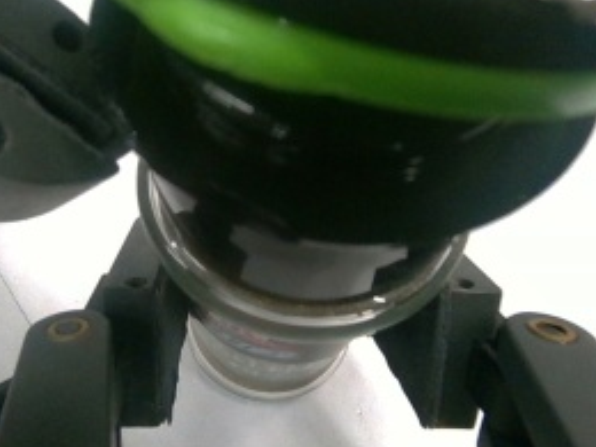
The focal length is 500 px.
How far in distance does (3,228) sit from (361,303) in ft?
0.39

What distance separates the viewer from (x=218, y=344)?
82mm

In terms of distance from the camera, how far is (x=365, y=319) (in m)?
0.07

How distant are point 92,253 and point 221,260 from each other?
0.09 meters

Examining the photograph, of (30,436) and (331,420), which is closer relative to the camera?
(30,436)

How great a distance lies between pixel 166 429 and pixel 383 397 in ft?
0.18

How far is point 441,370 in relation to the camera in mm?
77

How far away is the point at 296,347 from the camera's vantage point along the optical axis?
0.07 m

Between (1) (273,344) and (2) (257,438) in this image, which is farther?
(2) (257,438)

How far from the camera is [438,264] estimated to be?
7.1 centimetres

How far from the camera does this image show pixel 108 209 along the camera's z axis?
0.467 ft

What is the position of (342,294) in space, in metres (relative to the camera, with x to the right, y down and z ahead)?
(0.005, 0.009, 0.063)

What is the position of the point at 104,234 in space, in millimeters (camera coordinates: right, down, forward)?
(-56, 3, 139)

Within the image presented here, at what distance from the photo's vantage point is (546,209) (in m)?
0.16

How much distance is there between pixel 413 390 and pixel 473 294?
0.02m

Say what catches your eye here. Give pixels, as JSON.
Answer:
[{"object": "jar", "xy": [269, 344]}]

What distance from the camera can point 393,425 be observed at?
12.7cm
